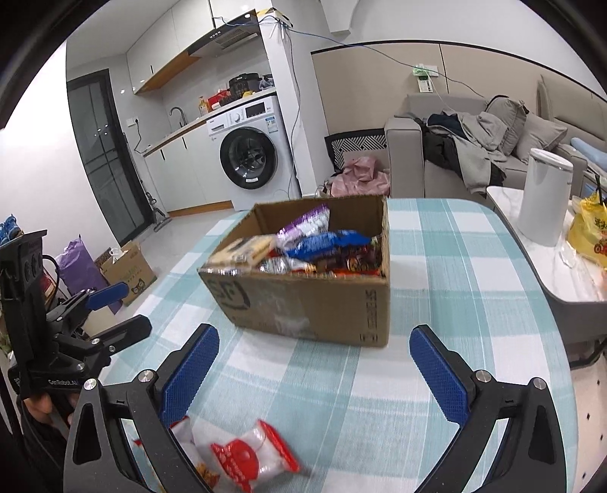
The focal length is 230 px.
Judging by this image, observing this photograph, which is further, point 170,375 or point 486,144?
point 486,144

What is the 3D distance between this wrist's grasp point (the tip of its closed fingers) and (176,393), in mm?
84

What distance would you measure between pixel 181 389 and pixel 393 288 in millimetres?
273

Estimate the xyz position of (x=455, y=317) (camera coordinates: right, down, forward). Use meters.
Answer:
(0.165, 0.064, 0.232)

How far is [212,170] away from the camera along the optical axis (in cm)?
179.2

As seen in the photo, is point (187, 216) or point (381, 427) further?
point (187, 216)

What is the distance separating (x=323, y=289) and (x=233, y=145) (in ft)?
5.571

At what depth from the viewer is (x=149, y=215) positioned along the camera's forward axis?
2150 mm

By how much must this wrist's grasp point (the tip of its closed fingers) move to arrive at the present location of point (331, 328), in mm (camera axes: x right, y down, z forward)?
(15, 28, 95)

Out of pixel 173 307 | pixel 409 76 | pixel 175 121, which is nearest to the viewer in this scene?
pixel 173 307

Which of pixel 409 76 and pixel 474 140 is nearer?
pixel 474 140

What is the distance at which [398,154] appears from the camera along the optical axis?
105.5 cm

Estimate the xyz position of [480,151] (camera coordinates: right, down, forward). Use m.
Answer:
(0.871, -0.590, 0.892)

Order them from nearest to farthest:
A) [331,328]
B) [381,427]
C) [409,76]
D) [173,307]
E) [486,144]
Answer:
[381,427] → [331,328] → [173,307] → [486,144] → [409,76]

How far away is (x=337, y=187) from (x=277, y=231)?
1376 mm

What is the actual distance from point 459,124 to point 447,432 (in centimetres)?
149.2

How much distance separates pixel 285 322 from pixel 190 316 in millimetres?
193

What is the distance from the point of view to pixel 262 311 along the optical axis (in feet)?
0.793

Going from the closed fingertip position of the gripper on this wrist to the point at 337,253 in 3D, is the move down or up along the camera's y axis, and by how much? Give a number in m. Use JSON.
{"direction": "up", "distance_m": 0.046}

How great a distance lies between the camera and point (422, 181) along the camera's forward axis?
1.109 m

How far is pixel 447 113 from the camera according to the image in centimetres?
116.8

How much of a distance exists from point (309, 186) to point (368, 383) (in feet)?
5.147

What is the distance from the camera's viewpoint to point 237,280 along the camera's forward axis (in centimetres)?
21.7

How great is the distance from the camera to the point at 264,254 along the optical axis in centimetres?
23.9

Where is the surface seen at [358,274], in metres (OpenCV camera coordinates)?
(0.047, 0.012, 0.249)

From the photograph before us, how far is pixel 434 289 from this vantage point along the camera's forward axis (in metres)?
0.273

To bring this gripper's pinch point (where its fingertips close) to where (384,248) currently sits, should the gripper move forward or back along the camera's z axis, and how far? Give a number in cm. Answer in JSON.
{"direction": "forward", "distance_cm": 6.7}
